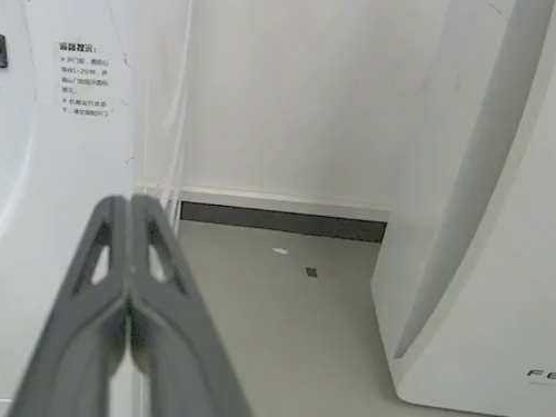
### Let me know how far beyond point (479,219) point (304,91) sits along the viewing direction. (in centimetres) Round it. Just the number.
25

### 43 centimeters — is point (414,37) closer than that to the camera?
no

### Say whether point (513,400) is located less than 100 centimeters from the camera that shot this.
yes

